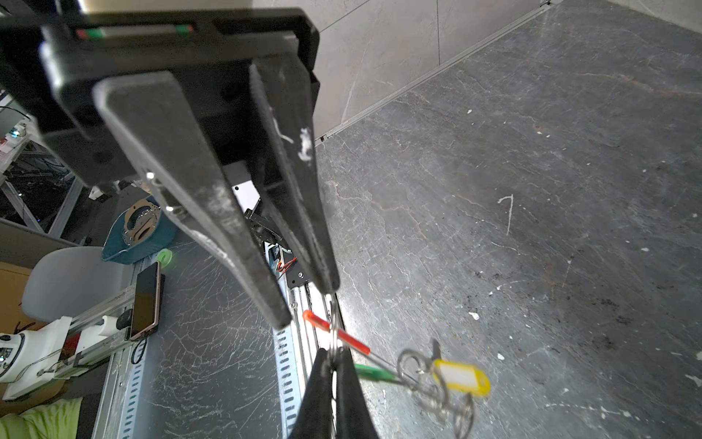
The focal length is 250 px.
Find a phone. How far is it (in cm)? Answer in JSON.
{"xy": [150, 279], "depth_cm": 62.4}
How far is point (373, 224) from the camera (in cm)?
47.8
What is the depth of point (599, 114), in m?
0.403
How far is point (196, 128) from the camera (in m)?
0.072
